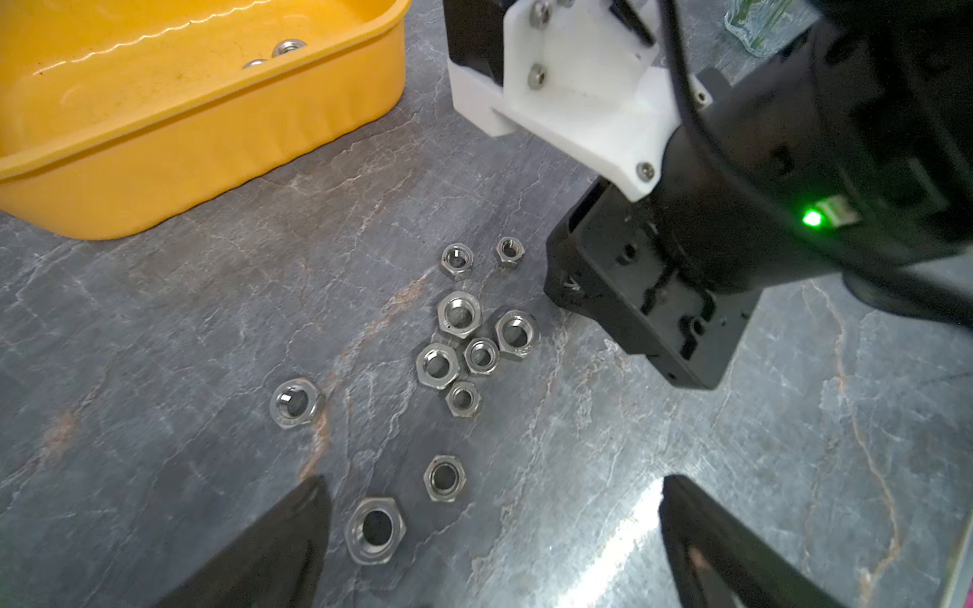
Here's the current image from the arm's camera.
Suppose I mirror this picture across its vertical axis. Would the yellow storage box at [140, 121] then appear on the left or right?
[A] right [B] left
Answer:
[A]
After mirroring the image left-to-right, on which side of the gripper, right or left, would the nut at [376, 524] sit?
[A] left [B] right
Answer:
[B]
